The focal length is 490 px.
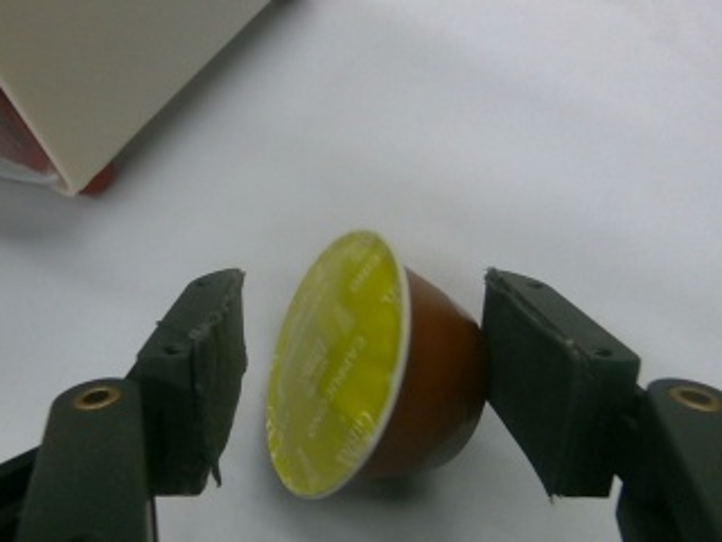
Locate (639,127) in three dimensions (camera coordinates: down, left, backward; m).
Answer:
(-0.051, -0.098, -0.182)

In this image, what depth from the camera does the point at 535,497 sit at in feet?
0.39

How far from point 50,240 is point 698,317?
19.1cm

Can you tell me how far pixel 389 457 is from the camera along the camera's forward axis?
78mm

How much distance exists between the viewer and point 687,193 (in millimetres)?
169

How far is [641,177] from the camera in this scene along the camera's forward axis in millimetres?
171

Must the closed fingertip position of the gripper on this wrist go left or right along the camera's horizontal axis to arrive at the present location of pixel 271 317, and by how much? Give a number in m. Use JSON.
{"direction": "left", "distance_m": 0.024}

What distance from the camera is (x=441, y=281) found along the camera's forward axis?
0.477ft

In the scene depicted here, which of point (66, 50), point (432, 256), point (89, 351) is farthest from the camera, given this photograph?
point (432, 256)

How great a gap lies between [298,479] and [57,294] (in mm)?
95

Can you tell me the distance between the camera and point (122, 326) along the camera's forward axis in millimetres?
130

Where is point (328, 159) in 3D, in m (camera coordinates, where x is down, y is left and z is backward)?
(-0.037, 0.011, -0.164)

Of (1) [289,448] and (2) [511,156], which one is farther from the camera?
(2) [511,156]

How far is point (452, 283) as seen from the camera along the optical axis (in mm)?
145

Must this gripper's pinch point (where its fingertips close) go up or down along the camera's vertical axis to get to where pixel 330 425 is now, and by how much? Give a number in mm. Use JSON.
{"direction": "down", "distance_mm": 19}

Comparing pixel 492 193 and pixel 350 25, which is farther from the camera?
pixel 350 25

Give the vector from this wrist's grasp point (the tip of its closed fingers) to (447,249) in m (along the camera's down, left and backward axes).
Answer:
(-0.013, -0.027, -0.038)

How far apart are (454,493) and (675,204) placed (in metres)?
0.12

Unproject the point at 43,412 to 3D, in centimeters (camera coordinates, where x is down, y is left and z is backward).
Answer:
(3.6, 8.0, -11.7)

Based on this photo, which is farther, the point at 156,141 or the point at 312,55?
the point at 312,55

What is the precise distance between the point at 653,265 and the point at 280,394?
0.12m

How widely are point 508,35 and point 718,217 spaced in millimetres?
102

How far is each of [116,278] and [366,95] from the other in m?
0.11

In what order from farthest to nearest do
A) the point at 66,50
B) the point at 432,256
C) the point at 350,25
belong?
the point at 350,25
the point at 432,256
the point at 66,50

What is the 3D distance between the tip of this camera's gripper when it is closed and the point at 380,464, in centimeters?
4.3

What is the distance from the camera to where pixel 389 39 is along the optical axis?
196 millimetres

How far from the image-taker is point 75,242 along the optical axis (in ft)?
0.46
